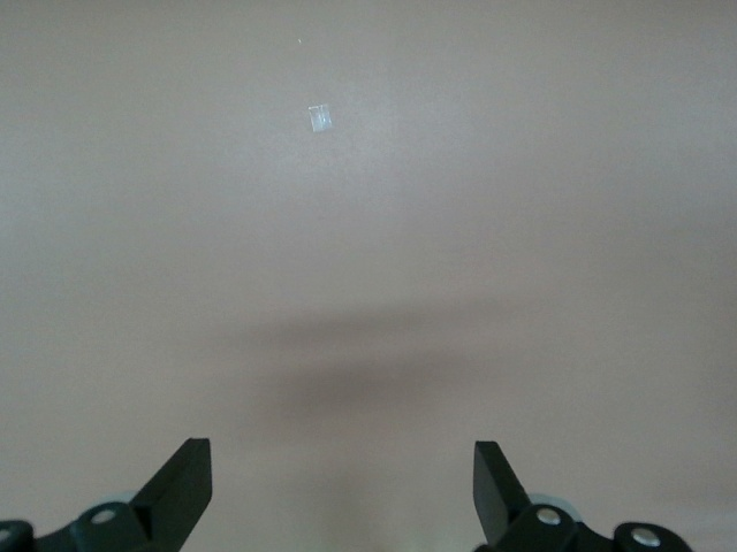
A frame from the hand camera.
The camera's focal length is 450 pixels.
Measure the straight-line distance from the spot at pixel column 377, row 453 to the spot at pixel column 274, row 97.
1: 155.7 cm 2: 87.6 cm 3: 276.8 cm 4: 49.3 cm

4

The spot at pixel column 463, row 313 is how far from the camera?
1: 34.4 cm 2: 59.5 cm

2

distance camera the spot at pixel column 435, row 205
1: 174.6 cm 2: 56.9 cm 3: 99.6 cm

2

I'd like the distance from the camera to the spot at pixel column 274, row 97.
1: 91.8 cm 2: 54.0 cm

2

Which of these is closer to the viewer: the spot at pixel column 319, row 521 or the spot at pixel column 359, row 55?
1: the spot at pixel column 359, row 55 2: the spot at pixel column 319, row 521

1

